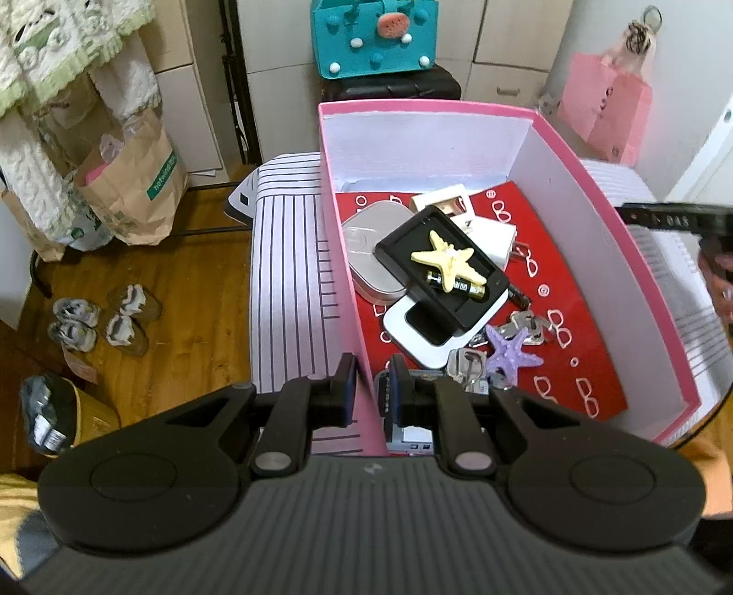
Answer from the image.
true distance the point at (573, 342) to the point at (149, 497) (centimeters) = 28.5
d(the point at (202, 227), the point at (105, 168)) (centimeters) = 52.0
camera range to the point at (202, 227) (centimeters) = 115.6
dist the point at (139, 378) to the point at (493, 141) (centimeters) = 109.5
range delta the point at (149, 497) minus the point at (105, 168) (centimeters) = -60.6
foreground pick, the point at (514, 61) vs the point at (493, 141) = point at (493, 141)
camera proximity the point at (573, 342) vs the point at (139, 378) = point at (573, 342)
